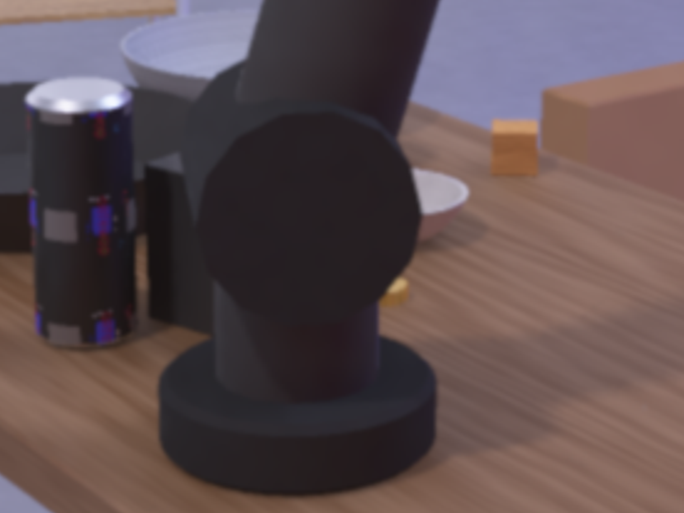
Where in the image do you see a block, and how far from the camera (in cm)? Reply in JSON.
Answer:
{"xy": [514, 147], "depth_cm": 149.0}

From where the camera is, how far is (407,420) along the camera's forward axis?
3.481 ft

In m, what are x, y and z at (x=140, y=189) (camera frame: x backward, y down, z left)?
(-1.353, -0.039, 0.116)

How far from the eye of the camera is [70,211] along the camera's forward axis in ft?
3.899

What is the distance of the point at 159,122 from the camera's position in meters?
1.515

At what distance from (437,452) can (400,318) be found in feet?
0.573

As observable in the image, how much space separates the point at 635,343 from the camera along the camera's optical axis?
1223 mm

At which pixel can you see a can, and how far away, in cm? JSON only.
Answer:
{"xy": [83, 214], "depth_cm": 118.9}

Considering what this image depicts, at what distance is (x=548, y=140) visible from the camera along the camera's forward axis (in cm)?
275.6

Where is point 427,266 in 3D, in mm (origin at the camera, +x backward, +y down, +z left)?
(-1337, 6, -49)

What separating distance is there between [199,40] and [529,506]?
71.0 centimetres

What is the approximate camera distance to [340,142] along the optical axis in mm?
1006

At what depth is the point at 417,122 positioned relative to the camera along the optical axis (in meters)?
1.615

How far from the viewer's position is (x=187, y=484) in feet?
3.493
